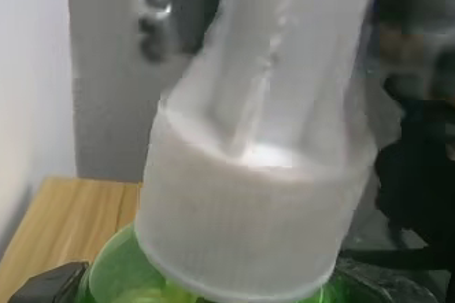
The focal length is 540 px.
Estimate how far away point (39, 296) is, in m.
0.075
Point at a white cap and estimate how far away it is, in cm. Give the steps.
Location: (262, 150)
Opposite edges: (184, 76), (365, 121)
Size in pixels = √((365 − 184)² + (121 − 76)²) = 187 px
Actual size ≈ 2.1 cm
Distance from the camera = focal length × actual size ÷ size in pixels = 540 × 2.1 ÷ 187 = 6.1 cm
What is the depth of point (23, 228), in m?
0.523
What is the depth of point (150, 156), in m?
0.065
